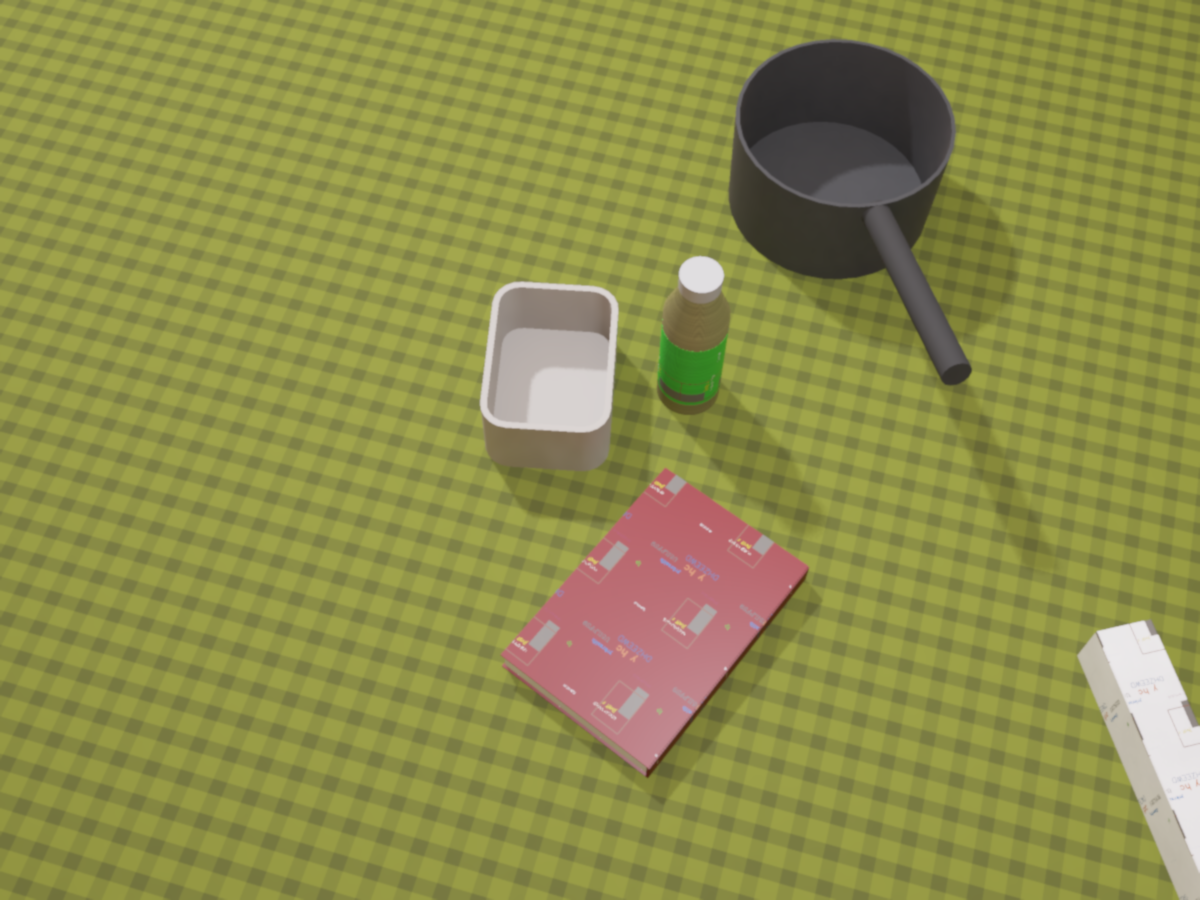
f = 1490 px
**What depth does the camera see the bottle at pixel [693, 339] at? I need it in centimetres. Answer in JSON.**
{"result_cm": 104.1}

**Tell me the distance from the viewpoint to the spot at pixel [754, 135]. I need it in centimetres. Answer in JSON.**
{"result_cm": 124.4}

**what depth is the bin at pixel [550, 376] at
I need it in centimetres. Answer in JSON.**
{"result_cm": 114.2}

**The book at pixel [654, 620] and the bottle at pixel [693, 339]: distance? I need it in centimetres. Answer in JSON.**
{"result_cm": 19.7}

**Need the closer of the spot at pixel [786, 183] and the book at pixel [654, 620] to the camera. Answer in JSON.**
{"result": "book at pixel [654, 620]"}

